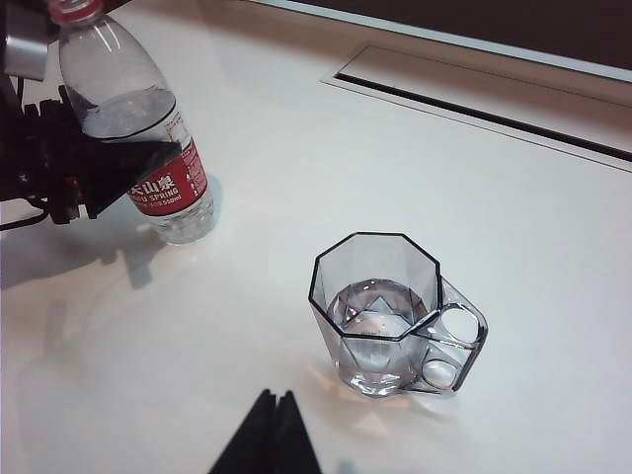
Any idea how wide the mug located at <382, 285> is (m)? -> About 0.129 meters
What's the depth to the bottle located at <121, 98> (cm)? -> About 32.3 centimeters
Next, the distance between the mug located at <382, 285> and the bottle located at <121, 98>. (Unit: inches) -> About 9.1 inches
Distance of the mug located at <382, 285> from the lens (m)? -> About 0.333 meters
